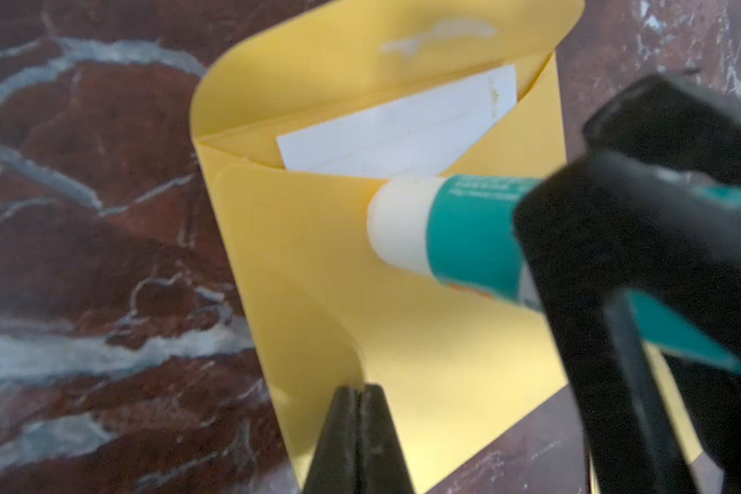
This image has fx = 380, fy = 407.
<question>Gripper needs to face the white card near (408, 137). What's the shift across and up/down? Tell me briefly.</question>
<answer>Jog 1.3 centimeters right and 5.5 centimeters up.</answer>
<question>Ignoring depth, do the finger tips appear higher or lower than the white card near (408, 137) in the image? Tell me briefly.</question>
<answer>The finger tips are lower in the image.</answer>
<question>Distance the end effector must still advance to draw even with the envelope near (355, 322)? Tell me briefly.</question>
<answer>1.0 centimeters ahead.</answer>
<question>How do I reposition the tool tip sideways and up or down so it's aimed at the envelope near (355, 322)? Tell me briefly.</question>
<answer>Shift it 0.1 centimeters left and 1.6 centimeters up.</answer>
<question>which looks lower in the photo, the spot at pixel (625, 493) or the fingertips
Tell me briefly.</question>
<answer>In the photo, the spot at pixel (625, 493) appears lower than the fingertips.</answer>
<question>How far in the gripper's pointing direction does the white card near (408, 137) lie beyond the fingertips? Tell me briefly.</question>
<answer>Approx. 3.2 centimeters.</answer>
